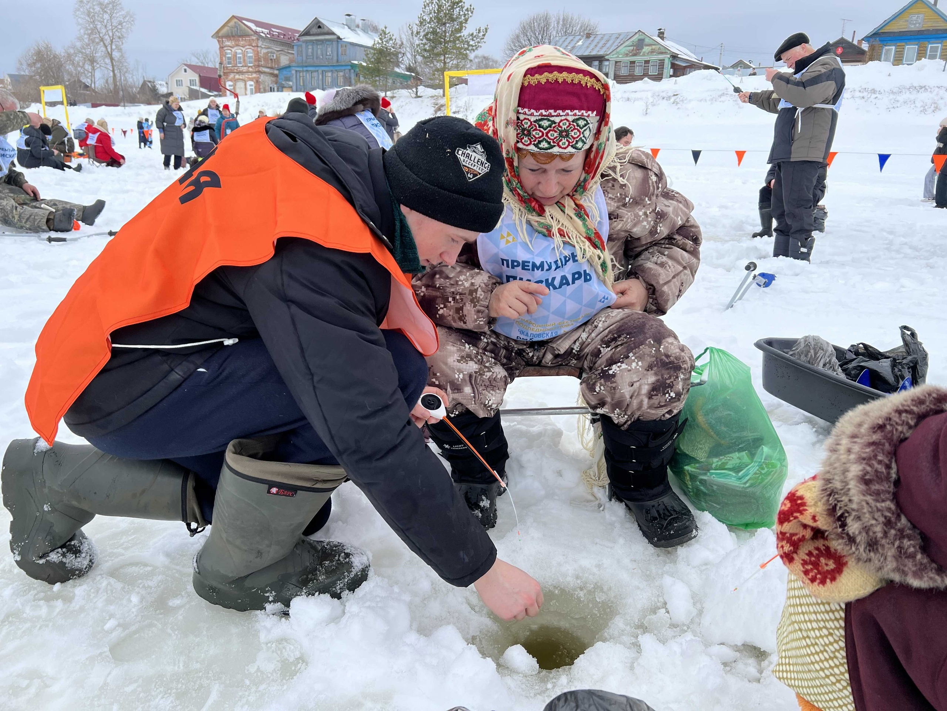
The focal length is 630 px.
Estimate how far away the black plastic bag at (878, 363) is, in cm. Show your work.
Opposite edges: (846, 376), (923, 346)
True span ≈ 29.0 cm
Span in pixels = √((923 − 846)² + (376 − 346)²) = 83 px
Distance = focal length × true span ÷ span in pixels = 630 × 29.0 ÷ 83 = 220.1 cm
